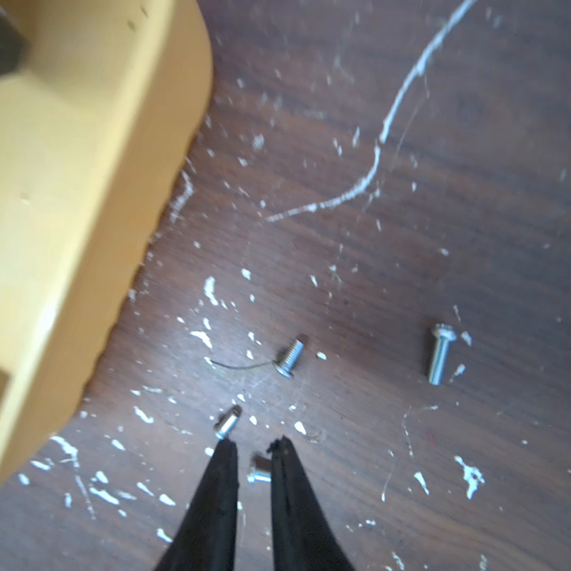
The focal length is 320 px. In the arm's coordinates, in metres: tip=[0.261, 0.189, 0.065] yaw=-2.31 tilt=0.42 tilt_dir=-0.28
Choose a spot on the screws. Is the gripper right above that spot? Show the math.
Screws: pixel (291, 357)
Where the gripper would land: (273, 382)
Error right in the image ≈ 0.008 m
Error up in the image ≈ 0.013 m
Image right, in the arm's axes = (cos(yaw), sin(yaw)) = (cos(-2.31), sin(-2.31)) = (-0.674, -0.739)
Image up, in the arm's axes = (-sin(yaw), cos(yaw)) = (0.739, -0.674)
Move = error right × image right + error up × image up = 0.008 × (-0.674, -0.739) + 0.013 × (0.739, -0.674) = (0.004, -0.015) m
Target = tip + move = (0.261, 0.189) + (0.004, -0.015) = (0.265, 0.174) m
Distance to move = √(0.004² + (-0.015)²) = 0.016 m
Lined up (within 0.02 m)? 0.016 < 0.02, so yes
